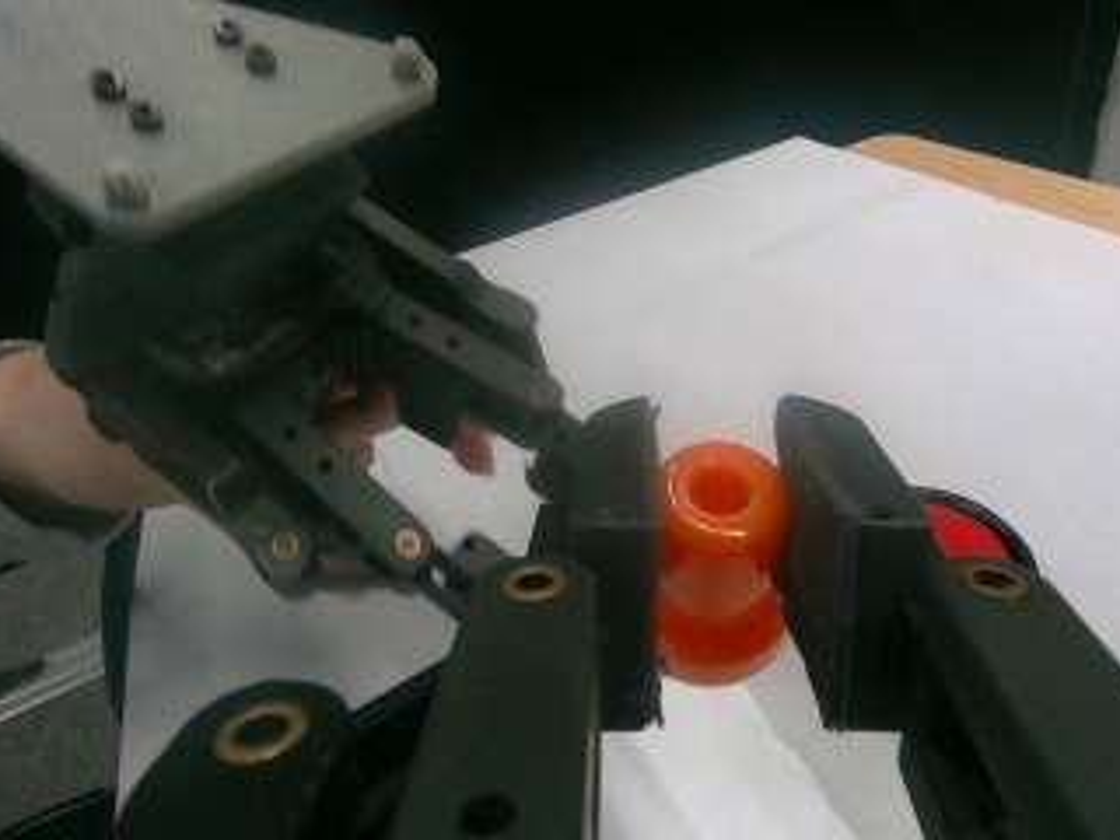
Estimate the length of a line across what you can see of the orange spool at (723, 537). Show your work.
Physical size ≈ 3.3 cm
Edge pixels: (719, 684), (726, 443)
Size in the image = √((726 - 719)² + (684 - 443)²) = 241 px
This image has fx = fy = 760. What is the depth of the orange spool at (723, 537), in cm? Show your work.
Distance from the camera = focal length · physical size / size in the image = 760 · 3.3 / 241 = 10.4 cm
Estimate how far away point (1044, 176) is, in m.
0.531
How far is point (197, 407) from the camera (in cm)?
14.9
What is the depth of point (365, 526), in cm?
14.5
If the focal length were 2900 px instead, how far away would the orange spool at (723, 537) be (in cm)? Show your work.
Distance from the camera = focal length · physical size / size in the image = 2900 · 3.3 / 241 = 39.7 cm
